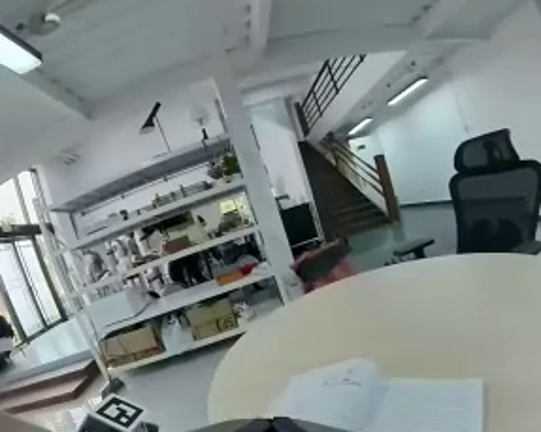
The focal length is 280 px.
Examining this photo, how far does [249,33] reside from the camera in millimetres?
2714

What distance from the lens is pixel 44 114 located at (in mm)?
2512

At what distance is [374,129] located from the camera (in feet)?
20.936

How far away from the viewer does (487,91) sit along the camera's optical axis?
11.619ft

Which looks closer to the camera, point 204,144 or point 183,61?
point 204,144

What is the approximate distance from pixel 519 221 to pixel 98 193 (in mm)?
3137

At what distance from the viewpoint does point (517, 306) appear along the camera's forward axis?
46.5cm

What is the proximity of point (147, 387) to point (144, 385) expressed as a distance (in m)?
0.092

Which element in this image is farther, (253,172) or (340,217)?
(340,217)

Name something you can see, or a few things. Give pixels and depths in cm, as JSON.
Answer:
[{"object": "book", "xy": [398, 410], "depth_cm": 31.7}]

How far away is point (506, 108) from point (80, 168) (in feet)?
26.905

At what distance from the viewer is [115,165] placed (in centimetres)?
623.4

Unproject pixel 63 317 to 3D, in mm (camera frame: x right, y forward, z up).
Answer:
(-5108, 5786, -2231)

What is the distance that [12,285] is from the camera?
15.410 ft

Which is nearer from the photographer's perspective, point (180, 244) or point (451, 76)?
point (180, 244)

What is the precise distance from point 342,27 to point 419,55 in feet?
5.857

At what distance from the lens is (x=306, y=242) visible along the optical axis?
452.0 cm

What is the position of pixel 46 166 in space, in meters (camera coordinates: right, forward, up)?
(-5.451, 6.162, 1.446)
